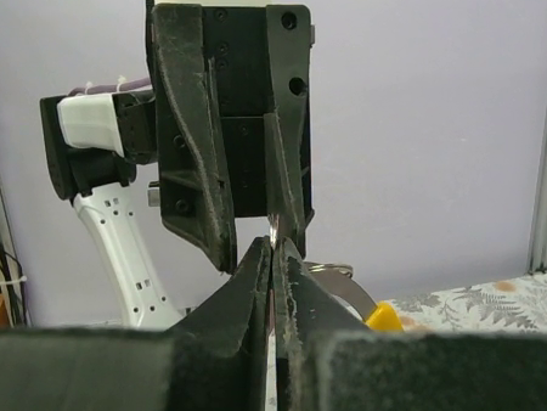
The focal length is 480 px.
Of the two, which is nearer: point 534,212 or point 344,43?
point 344,43

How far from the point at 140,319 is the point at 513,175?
2.544 ft

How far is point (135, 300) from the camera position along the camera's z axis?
1.729 ft

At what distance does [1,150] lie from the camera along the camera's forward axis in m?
0.732

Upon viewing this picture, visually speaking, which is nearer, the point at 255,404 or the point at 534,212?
the point at 255,404

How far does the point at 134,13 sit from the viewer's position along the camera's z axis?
705mm

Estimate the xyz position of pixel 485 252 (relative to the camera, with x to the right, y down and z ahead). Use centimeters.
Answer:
(44.3, 9.7, 99.0)

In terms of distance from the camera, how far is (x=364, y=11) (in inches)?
30.77

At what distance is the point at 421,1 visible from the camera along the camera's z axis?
795mm

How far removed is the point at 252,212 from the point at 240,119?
46 millimetres

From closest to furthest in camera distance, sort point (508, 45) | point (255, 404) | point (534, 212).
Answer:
point (255, 404)
point (508, 45)
point (534, 212)

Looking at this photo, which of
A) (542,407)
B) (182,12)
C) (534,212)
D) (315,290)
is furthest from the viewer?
(534,212)

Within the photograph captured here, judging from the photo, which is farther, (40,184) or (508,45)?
(508,45)

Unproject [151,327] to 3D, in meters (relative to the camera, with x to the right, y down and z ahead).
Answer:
(-0.134, 0.134, 0.529)

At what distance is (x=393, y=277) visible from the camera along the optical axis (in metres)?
0.962

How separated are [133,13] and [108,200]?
32.1cm

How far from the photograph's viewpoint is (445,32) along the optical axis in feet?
2.692

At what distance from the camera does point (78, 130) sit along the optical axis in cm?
50.2

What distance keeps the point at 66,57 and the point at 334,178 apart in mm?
485

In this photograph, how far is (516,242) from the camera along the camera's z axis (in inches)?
39.30

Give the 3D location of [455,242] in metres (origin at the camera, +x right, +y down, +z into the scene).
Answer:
(0.370, 0.075, 0.967)

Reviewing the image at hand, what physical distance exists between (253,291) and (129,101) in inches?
11.51

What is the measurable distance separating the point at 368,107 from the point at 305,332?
802 mm
